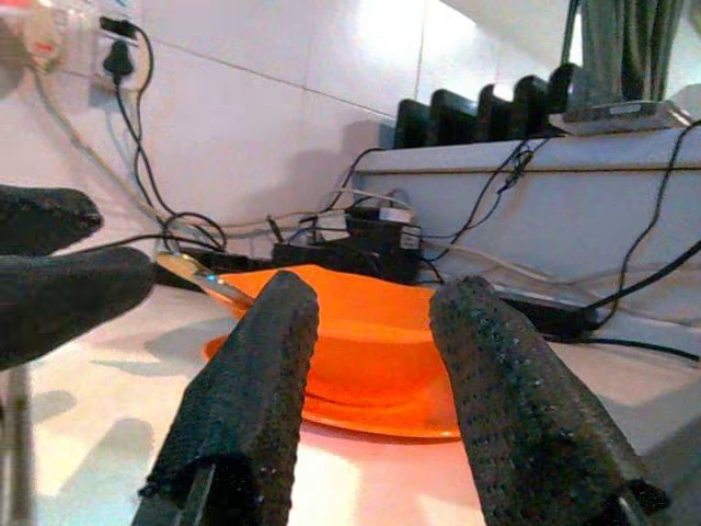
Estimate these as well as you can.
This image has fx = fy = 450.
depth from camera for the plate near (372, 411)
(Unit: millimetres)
I'd estimate 245 millimetres.
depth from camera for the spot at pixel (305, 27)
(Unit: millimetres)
I'd estimate 781 millimetres.
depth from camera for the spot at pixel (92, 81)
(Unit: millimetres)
I'd estimate 594 millimetres.
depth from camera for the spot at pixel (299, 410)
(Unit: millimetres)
I'd estimate 78 millimetres.
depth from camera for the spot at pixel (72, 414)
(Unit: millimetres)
I'd estimate 226 millimetres.
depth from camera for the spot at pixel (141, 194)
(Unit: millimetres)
I'd estimate 653 millimetres.
